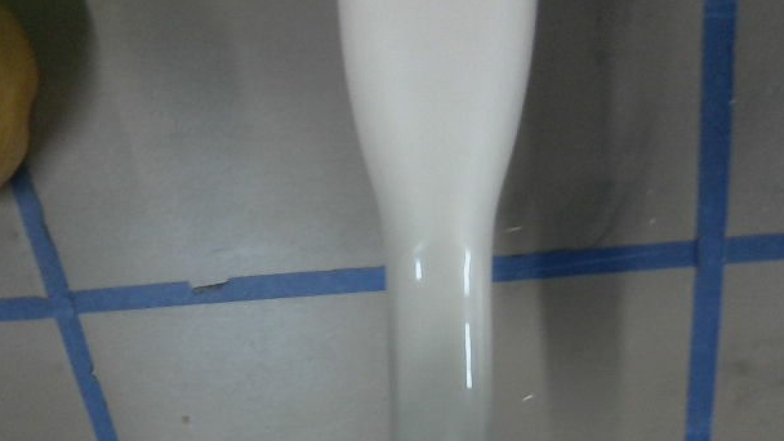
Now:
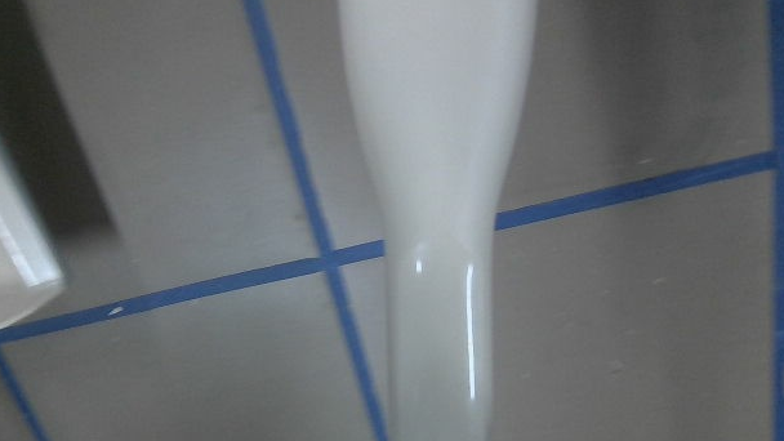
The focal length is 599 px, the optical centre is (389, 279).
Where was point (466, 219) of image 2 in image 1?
moved
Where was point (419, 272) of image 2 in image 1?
moved
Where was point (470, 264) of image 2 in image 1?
moved
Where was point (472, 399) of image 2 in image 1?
moved
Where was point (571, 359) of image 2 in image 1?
out of view
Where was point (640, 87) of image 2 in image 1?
hidden
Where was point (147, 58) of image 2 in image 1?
out of view
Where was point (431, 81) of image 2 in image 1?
moved
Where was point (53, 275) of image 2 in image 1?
out of view
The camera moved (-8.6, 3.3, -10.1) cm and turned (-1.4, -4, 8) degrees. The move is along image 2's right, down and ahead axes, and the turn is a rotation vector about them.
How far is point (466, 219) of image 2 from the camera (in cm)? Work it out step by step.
Match in image 1: it moved, so can't triangulate
Depth ≈ 12.2 cm
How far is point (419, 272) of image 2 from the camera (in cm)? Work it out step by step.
Match in image 1: it moved, so can't triangulate
Depth ≈ 12.4 cm
